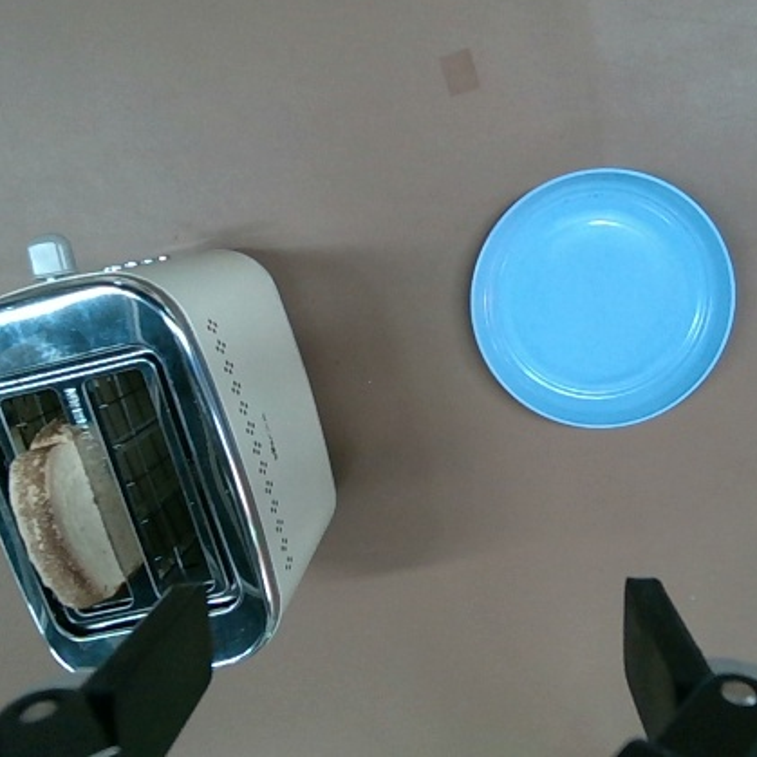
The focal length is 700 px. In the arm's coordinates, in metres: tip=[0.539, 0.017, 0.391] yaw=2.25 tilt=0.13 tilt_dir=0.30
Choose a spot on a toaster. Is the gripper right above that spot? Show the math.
Toaster: pixel (165, 355)
Spot straight below the gripper: (477, 307)
Offset right in the image: about -0.166 m
Offset up in the image: about 0.006 m, ignoring height (the point only appears below the landing spot because of the viewpoint)
Image right, in the arm's axes = (cos(yaw), sin(yaw)) = (cos(2.25), sin(2.25)) = (-0.628, 0.778)
Image up, in the arm's axes = (-sin(yaw), cos(yaw)) = (-0.778, -0.628)
Move = offset right * image right + offset up * image up = -0.166 * (-0.628, 0.778) + 0.006 * (-0.778, -0.628) = (0.100, -0.133) m
New position = tip + move = (0.539, 0.017) + (0.100, -0.133) = (0.639, -0.116) m
Length of the move = sqrt(0.100^2 + (-0.133)^2) = 0.166 m
Lined up (within 0.02 m)? 0.166 >= 0.02, so no
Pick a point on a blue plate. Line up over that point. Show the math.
Blue plate: pixel (602, 279)
Spot straight below the gripper: (477, 307)
Offset right in the image: about 0.097 m
Offset up in the image: about 0.020 m
Image right, in the arm's axes = (cos(yaw), sin(yaw)) = (cos(2.25), sin(2.25)) = (-0.628, 0.778)
Image up, in the arm's axes = (-sin(yaw), cos(yaw)) = (-0.778, -0.628)
Move = offset right * image right + offset up * image up = 0.097 * (-0.628, 0.778) + 0.020 * (-0.778, -0.628) = (-0.076, 0.063) m
New position = tip + move = (0.539, 0.017) + (-0.076, 0.063) = (0.463, 0.080) m
Length of the move = sqrt((-0.076)^2 + 0.063^2) = 0.099 m
Lined up before the move (within 0.02 m)? 0.099 >= 0.02, so no
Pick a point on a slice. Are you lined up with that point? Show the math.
Slice: pixel (76, 532)
Spot straight below the gripper: (477, 307)
Offset right in the image: about -0.211 m
Offset up in the image: about -0.085 m
Image right, in the arm's axes = (cos(yaw), sin(yaw)) = (cos(2.25), sin(2.25)) = (-0.628, 0.778)
Image up, in the arm's axes = (-sin(yaw), cos(yaw)) = (-0.778, -0.628)
Move = offset right * image right + offset up * image up = -0.211 * (-0.628, 0.778) + (-0.085) * (-0.778, -0.628) = (0.199, -0.111) m
New position = tip + move = (0.539, 0.017) + (0.199, -0.111) = (0.738, -0.094) m
Length of the move = sqrt(0.199^2 + (-0.111)^2) = 0.228 m
Lined up (within 0.02 m)? 0.228 >= 0.02, so no
